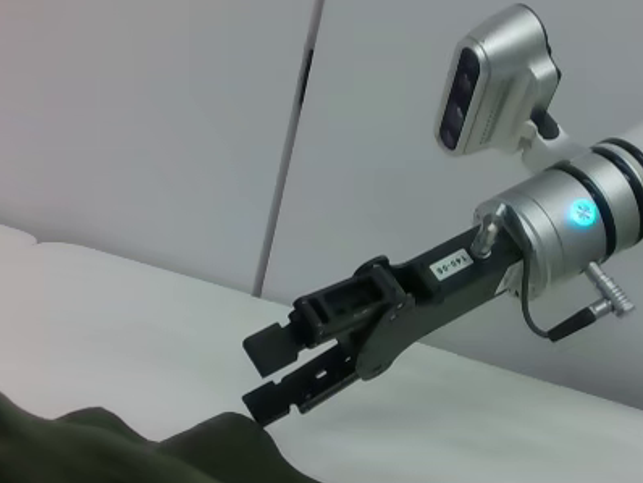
Operator: Taking depth into account, what's the distance between the table stand pale wall panels near (81, 65) and the spot at pixel (550, 244) (cm)?
Robot: 48.4 cm.
Operator: What is the distance between the spot at pixel (344, 466) and the spot at pixel (348, 425), measured point to point (cm)?
Robot: 5.9 cm.
Operator: Please identify which of the spot at pixel (344, 466) and the spot at pixel (617, 42) is nearest the camera.
Robot: The spot at pixel (344, 466).
Operator: Where along the depth axis is the spot at pixel (259, 33), counting from the camera (cm)?
Robot: 79.3 cm.
